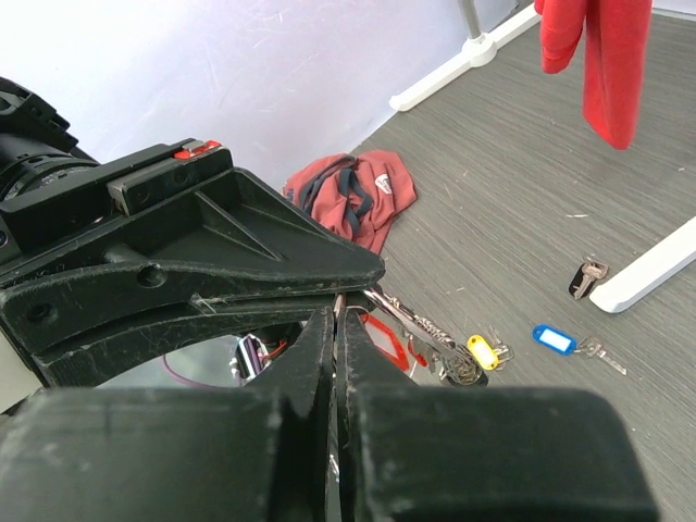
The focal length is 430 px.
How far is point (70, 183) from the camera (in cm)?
14.9
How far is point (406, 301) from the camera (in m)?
0.61
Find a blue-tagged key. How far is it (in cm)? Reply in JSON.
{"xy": [547, 336], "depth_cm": 48.5}
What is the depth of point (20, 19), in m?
0.58
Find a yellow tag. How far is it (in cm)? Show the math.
Location: (486, 358)
Edges: (471, 336), (494, 368)
Span in the image = sqrt((494 - 471)**2 + (368 - 336)**2) = 39 px
True span ~ 4.7 cm
Depth = focal length * true span / span in the image = 430 * 4.7 / 39 = 51.8 cm
